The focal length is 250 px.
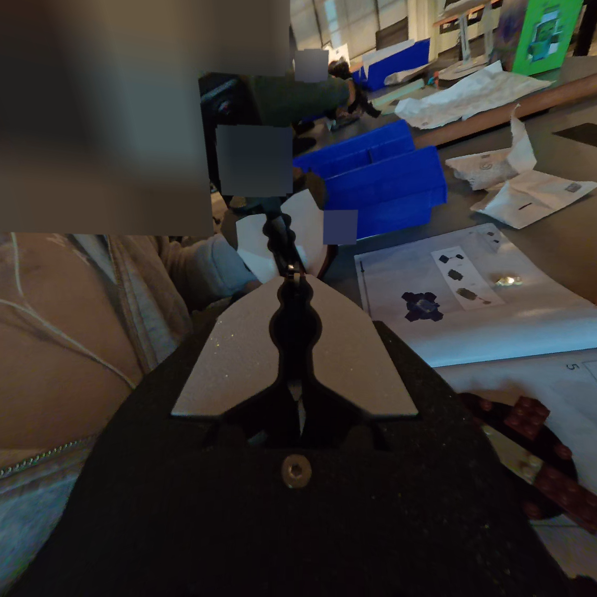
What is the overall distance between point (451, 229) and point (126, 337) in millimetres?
395

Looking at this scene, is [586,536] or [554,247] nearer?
[586,536]

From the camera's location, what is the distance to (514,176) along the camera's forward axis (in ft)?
1.22

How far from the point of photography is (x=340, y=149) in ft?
1.56

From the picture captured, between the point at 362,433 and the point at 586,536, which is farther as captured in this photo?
the point at 586,536

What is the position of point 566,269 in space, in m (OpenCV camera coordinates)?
(0.258, -0.028, 0.241)

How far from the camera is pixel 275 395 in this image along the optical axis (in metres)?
0.07

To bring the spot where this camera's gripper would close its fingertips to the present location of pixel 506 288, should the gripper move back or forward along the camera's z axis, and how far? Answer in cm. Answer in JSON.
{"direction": "forward", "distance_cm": 10.4}

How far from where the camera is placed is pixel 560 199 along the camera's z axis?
0.996ft

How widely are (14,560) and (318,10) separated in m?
7.18

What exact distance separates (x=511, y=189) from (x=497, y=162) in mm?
90

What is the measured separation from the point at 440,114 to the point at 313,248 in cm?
60.7

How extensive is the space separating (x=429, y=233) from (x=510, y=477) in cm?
28.9

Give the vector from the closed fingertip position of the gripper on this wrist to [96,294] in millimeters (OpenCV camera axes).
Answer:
(-160, 7, 57)

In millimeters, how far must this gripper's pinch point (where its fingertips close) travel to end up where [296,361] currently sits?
136

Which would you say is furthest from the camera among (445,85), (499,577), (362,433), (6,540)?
(445,85)

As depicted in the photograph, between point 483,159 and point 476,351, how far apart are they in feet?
1.20

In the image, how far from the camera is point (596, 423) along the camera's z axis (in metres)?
0.16

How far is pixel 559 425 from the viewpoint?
0.16 meters

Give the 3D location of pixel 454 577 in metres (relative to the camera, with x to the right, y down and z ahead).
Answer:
(0.023, 0.042, 0.038)

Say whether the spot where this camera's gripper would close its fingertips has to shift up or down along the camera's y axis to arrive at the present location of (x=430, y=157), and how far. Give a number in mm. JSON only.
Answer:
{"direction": "up", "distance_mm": 153}

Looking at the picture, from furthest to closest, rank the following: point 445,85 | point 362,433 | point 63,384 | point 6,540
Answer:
1. point 445,85
2. point 63,384
3. point 6,540
4. point 362,433

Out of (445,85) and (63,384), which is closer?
(63,384)

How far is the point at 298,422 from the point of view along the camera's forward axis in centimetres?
22.3

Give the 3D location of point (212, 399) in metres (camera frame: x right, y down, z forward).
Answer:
(-0.023, 0.027, 0.067)

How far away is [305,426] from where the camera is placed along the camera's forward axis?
0.22m

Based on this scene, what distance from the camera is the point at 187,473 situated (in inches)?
1.93
